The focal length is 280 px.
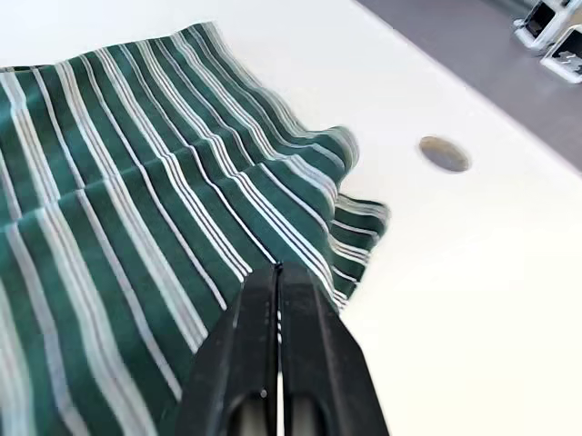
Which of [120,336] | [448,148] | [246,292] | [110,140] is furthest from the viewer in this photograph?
[448,148]

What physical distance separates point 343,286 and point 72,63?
27.0 centimetres

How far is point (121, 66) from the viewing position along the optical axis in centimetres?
23.2

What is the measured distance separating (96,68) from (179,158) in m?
0.119

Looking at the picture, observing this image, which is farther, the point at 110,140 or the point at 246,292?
the point at 110,140

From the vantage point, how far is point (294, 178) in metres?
0.186

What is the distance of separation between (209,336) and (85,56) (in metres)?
0.279

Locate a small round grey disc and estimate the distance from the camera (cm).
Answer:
(445, 153), 26.0 cm

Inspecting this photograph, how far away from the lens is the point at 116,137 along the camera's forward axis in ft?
0.640

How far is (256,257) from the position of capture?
156 mm

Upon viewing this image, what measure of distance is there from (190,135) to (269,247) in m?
0.112

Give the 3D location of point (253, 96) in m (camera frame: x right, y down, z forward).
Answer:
(-0.032, -0.123, 0.243)

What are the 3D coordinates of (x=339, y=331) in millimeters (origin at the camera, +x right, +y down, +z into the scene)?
(11, 22, 62)

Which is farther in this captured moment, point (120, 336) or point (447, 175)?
point (447, 175)

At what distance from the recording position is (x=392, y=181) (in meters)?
0.225

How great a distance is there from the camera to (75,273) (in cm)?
14.2

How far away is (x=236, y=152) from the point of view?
0.203 meters

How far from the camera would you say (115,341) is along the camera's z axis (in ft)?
0.430
